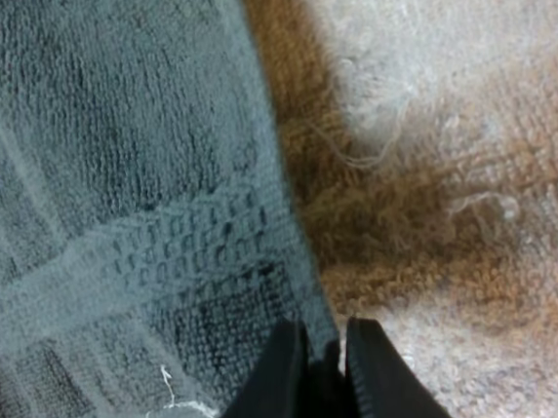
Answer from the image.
What depth does the camera see pixel 353,69 at (cm)? Reply in plain English.

The camera sees pixel 353,69 at a depth of 16.7 centimeters.

Say how far the towel near 124,168 is from pixel 417,28. Measure in cm. Reply in plain English.

From the towel near 124,168 to pixel 417,28 it is 8.6 centimeters.

In three-dimensional space, how far apart are pixel 430,44 and pixel 105,179 (cm)? Reply in plain English.

Measured point to point, pixel 430,44 and pixel 105,179 are 9.5 centimeters apart.

How much is the distance from pixel 200,169 to pixel 525,178 (cm)? Reply in plain English.

The actual distance between pixel 200,169 and pixel 525,178 is close to 8.5 centimeters.

Checking: how far is the towel near 124,168 from my camera right now (cm)? Reply in plain English.

Seen from the camera, the towel near 124,168 lies at a depth of 16.5 centimeters.

